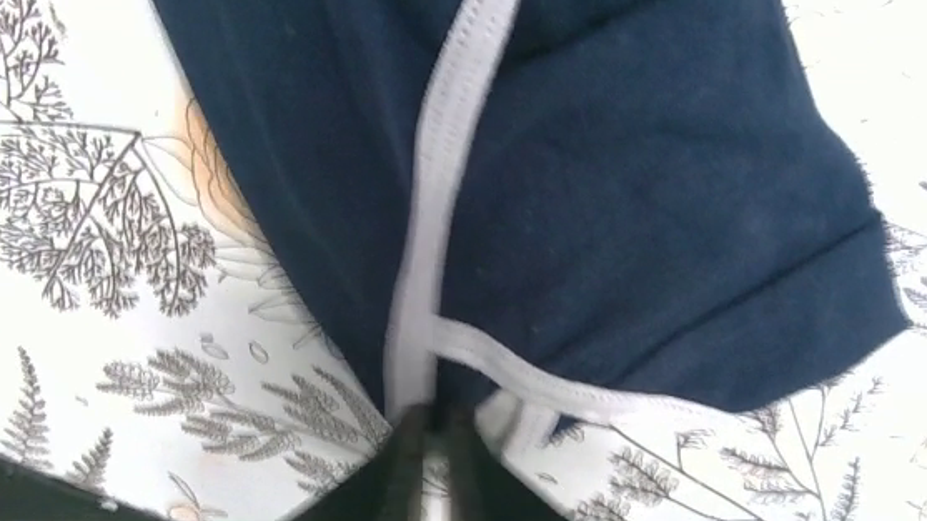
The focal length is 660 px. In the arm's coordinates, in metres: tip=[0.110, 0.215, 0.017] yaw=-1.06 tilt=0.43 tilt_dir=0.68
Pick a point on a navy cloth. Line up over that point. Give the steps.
Navy cloth: pixel (668, 225)
Where the gripper would land: (435, 421)
Error right in the image ≈ 0.046 m
Error up in the image ≈ 0.047 m
Image right, in the arm's axes = (cos(yaw), sin(yaw)) = (cos(-1.06), sin(-1.06)) = (0.489, -0.872)
Image up, in the arm's axes = (-sin(yaw), cos(yaw)) = (0.872, 0.489)
Move = error right · image right + error up · image up = 0.046 · (0.489, -0.872) + 0.047 · (0.872, 0.489) = (0.063, -0.017) m
Goal = tip + move = (0.110, 0.215) + (0.063, -0.017) = (0.173, 0.198) m
Length of the move = √(0.063² + (-0.017)²) = 0.065 m
Lined up to begin with (within 0.02 m)? 0.065 ≥ 0.02, so no
